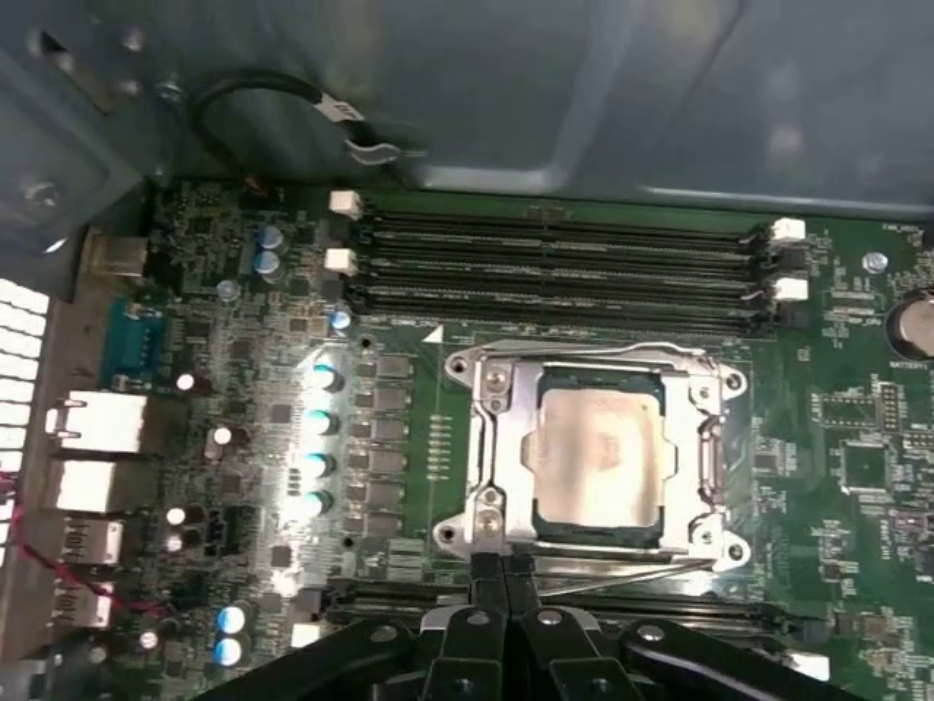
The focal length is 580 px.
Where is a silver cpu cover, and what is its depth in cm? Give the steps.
Position in the image: (615, 459)
Edge pixels: (469, 455), (723, 460)
Span in pixels = √((723 − 469)² + (460 − 455)²) = 254 px
Real span ≈ 8.3 cm
Depth = focal length × real span ÷ span in pixels = 580 × 8.3 ÷ 254 = 19.0 cm
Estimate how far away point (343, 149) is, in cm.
18.8
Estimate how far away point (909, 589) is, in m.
0.187
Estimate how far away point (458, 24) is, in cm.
13.3
